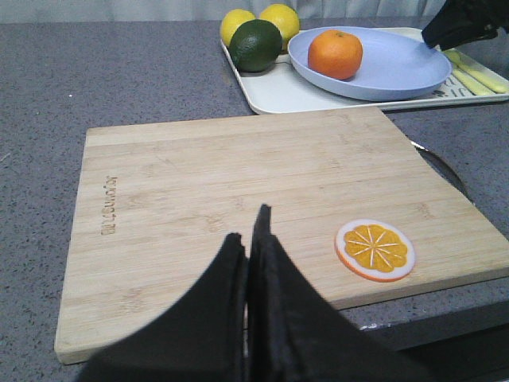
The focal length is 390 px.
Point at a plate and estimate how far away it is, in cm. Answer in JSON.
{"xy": [400, 69], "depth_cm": 60.1}
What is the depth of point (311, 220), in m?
0.317
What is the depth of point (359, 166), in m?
0.377
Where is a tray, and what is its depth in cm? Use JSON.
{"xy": [276, 91], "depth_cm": 52.4}
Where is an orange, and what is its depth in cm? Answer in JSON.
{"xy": [335, 53], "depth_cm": 50.3}
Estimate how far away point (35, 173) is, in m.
0.368
